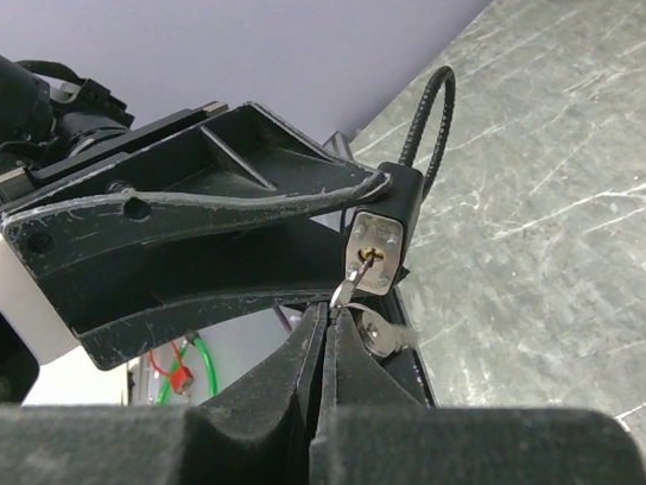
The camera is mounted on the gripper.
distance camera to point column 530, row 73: 54.4 centimetres.
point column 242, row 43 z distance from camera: 67.2 centimetres.
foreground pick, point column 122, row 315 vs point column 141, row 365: Point column 122, row 315.
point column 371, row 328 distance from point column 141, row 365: 66.5 centimetres.
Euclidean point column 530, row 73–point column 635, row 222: 22.7 centimetres.
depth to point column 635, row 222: 39.1 centimetres.
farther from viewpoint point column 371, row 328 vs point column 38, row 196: Point column 371, row 328.
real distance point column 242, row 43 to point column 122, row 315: 55.4 centimetres.
